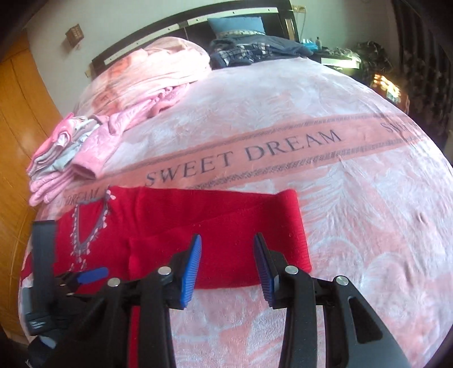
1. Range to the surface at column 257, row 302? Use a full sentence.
In this image, the depth of the surface at column 257, row 302 is roughly 163 millimeters.
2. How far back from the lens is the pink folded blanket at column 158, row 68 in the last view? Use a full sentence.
Seen from the camera, the pink folded blanket at column 158, row 68 in the last view lies at a depth of 599 millimeters.
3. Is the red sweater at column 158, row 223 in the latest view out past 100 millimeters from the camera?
yes
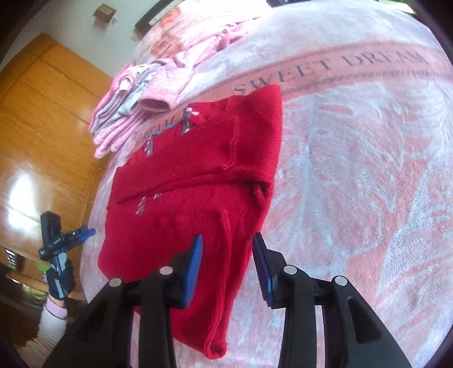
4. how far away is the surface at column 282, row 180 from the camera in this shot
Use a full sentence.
In camera coordinates, the surface at column 282, row 180 has a depth of 170 millimeters.
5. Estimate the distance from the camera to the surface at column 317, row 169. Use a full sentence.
The range from the camera to the surface at column 317, row 169 is 150 millimeters.
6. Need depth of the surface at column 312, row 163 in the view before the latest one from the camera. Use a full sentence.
The camera sees the surface at column 312, row 163 in the view before the latest one at a depth of 264 millimeters.
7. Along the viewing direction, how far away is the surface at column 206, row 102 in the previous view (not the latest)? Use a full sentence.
The surface at column 206, row 102 in the previous view (not the latest) sits 523 millimeters from the camera.
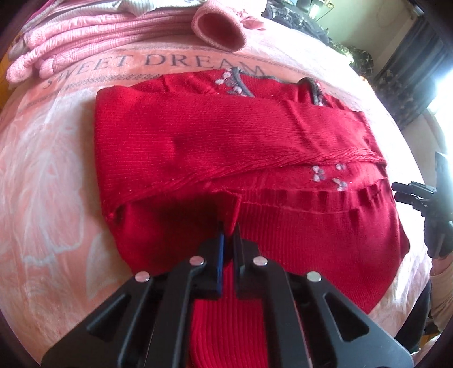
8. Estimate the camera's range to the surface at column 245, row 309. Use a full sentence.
From the look of it, the surface at column 245, row 309 is 105 millimeters from the camera.
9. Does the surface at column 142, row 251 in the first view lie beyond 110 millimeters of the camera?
yes
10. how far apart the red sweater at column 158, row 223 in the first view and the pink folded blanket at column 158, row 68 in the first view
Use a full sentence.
The estimated distance from the pink folded blanket at column 158, row 68 in the first view to the red sweater at column 158, row 223 in the first view is 739 millimeters.
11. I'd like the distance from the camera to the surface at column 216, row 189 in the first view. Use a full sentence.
The surface at column 216, row 189 in the first view appears at a camera distance of 276 millimeters.
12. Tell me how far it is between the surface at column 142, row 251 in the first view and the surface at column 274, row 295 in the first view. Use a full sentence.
The surface at column 142, row 251 in the first view and the surface at column 274, row 295 in the first view sit about 215 millimeters from each other.
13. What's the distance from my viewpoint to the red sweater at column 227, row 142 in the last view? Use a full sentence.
The camera sees the red sweater at column 227, row 142 in the last view at a depth of 159 millimeters.
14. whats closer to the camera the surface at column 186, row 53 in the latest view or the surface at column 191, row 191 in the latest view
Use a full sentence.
The nearer to the camera, of the surface at column 186, row 53 in the latest view and the surface at column 191, row 191 in the latest view, is the surface at column 191, row 191 in the latest view.
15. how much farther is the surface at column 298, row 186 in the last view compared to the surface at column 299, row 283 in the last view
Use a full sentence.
The additional distance from the camera to the surface at column 298, row 186 in the last view, beyond the surface at column 299, row 283 in the last view, is 91 millimeters.
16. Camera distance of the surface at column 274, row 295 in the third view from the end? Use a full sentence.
The depth of the surface at column 274, row 295 in the third view from the end is 68 millimeters.
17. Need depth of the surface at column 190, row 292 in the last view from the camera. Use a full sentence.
The picture puts the surface at column 190, row 292 in the last view at a depth of 61 millimeters.
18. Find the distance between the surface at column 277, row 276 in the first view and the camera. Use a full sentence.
Relative to the camera, the surface at column 277, row 276 in the first view sits at a depth of 75 millimeters.
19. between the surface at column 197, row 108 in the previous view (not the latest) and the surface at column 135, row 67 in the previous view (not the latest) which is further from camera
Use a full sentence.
Given the surface at column 197, row 108 in the previous view (not the latest) and the surface at column 135, row 67 in the previous view (not the latest), the farther one from the lens is the surface at column 135, row 67 in the previous view (not the latest).
